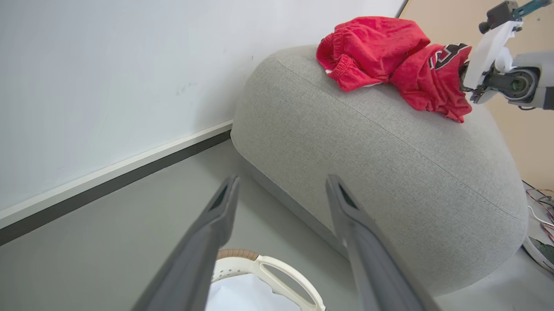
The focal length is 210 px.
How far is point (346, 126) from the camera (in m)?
0.342
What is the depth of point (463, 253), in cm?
30.1
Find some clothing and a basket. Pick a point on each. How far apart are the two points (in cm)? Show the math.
Clothing: pixel (426, 77), depth ≈ 32.1 cm
Basket: pixel (239, 261), depth ≈ 30.2 cm
Difference in the image plane ≈ 40.1 cm
Depth difference = 32.1 − 30.2 = 1.9 cm
Distance = √(difference in the image plane² + depth difference²) = √(40.1² + 1.9²) = 40.1 cm
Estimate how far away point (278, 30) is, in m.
0.550
